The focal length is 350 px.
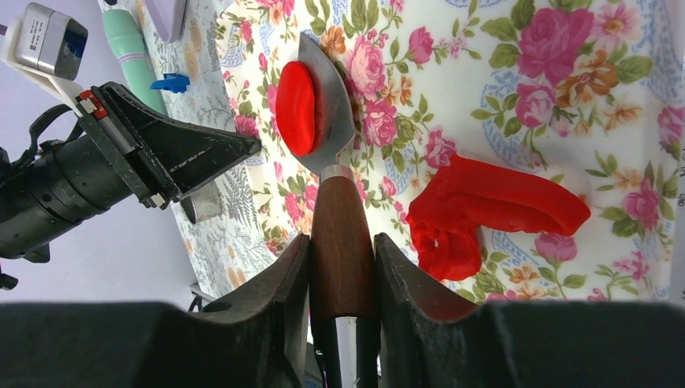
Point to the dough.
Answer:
(493, 206)

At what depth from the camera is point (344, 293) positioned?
0.363ft

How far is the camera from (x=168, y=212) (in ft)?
2.645

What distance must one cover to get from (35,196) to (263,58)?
19.7 cm

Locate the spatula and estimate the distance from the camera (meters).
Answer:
(342, 202), 0.152 meters

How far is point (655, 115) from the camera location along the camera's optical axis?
111 mm

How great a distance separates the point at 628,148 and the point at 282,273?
123 millimetres

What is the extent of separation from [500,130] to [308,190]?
165 millimetres

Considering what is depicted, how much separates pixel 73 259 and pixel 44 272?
1.91 inches

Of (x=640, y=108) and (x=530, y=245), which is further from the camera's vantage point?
(x=530, y=245)

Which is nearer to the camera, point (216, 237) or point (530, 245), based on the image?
point (530, 245)

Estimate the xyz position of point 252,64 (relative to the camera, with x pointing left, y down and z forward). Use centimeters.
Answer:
(7.8, -11.1, 29.0)

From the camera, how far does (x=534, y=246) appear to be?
15.2 cm

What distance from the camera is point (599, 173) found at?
0.127m

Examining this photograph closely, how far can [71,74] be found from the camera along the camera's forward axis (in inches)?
10.15

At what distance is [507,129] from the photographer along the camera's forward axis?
14.6cm

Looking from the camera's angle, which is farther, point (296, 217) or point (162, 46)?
point (162, 46)

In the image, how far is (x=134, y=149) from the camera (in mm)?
264

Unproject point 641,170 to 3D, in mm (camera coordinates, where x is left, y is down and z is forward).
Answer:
(-101, -9, 118)
